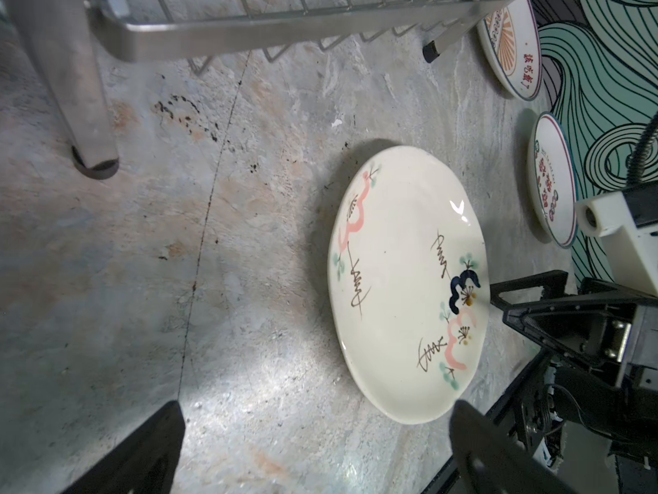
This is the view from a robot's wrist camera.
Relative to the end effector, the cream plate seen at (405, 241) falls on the right.
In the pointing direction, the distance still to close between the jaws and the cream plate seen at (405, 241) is 15.0 cm.
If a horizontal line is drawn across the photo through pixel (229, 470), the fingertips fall above it.
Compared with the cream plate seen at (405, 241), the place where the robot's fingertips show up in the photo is lower.
